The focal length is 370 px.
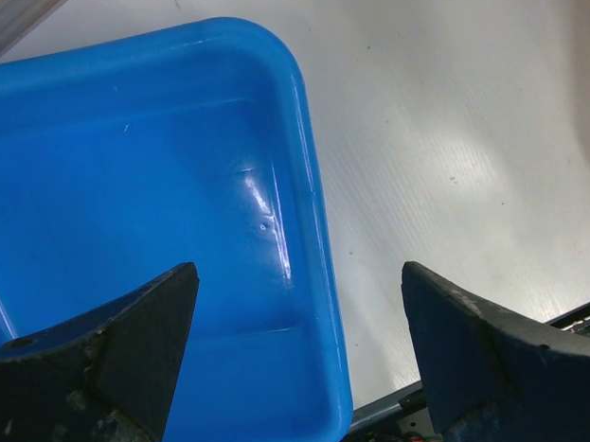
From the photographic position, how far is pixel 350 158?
0.334 metres

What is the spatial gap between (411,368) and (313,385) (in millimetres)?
151

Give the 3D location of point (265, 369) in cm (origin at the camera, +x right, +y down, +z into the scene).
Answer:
(-2.8, 14.2, 35.3)

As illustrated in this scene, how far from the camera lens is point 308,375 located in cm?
32.3

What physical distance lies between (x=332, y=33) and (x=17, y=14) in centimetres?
24.6

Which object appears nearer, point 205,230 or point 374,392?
point 205,230

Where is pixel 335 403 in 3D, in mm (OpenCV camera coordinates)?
(30, 135, 272)

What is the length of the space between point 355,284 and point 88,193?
27.3 cm

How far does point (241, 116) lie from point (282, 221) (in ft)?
0.333

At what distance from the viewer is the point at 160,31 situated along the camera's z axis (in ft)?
0.648

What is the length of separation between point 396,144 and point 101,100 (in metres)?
0.245

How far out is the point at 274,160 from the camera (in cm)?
33.3

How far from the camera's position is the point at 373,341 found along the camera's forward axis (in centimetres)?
39.4

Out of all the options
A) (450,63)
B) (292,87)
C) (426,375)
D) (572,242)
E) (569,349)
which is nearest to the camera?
(569,349)

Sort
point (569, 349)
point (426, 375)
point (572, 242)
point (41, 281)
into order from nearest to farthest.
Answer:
1. point (569, 349)
2. point (426, 375)
3. point (572, 242)
4. point (41, 281)

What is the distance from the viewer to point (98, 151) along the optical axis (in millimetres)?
338

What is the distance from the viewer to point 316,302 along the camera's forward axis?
0.242 m

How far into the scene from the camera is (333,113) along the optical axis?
12.67 inches

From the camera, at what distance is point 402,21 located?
0.297 m

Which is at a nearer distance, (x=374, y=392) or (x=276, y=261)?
(x=276, y=261)

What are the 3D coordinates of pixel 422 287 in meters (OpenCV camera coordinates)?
(0.042, 0.022, 0.121)

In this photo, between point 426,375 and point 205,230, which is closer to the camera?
point 426,375

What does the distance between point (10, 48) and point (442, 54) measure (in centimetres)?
36.6
